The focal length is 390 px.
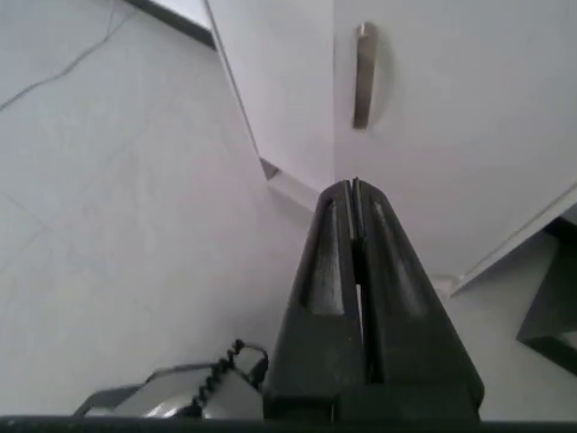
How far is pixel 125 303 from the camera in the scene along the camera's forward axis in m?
1.083

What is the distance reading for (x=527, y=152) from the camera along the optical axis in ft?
1.307

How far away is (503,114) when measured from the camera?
37.9 cm

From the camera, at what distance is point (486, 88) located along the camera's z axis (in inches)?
14.36

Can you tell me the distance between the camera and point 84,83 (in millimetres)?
1392

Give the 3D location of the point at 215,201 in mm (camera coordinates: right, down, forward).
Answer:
(-202, -42, 1128)

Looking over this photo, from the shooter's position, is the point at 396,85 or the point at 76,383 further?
the point at 76,383

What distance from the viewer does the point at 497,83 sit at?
0.353m

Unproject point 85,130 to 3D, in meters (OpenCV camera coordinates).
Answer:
(-0.644, -0.275, 1.312)

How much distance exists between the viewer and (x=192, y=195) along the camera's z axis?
1.149 meters

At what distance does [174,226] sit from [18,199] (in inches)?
20.66

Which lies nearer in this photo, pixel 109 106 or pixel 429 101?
pixel 429 101

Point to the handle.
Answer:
(363, 73)

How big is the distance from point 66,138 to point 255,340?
89.7 cm

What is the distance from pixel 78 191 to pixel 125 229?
0.212 m

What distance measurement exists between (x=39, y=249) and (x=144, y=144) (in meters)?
0.422

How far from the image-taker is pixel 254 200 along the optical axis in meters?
1.106

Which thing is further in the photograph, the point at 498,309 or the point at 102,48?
the point at 102,48
